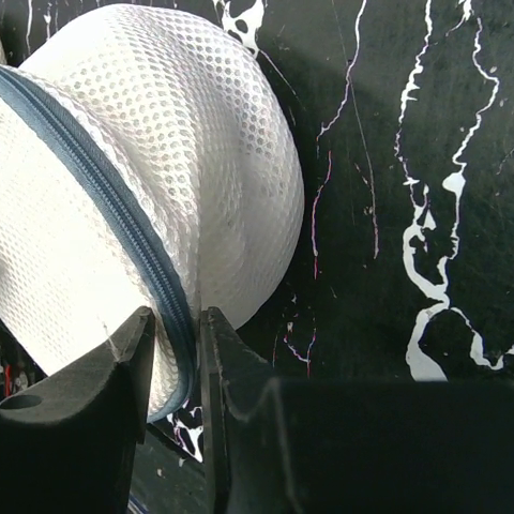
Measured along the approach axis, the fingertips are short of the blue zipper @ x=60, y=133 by 3.0 centimetres.
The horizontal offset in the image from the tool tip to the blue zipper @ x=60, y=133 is 3.1 centimetres left.
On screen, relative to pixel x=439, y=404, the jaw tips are higher.
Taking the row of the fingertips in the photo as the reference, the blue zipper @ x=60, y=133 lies above it.
